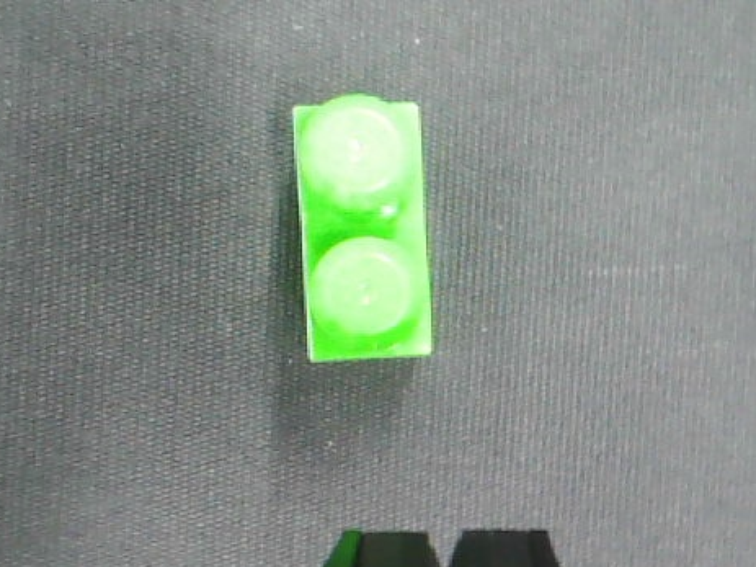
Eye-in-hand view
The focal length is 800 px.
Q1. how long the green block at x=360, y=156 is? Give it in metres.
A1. I'd put the green block at x=360, y=156 at 0.062 metres.

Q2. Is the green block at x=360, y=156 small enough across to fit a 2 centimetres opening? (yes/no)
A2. no

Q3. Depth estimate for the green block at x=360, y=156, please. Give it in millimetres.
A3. Its depth is about 189 millimetres.

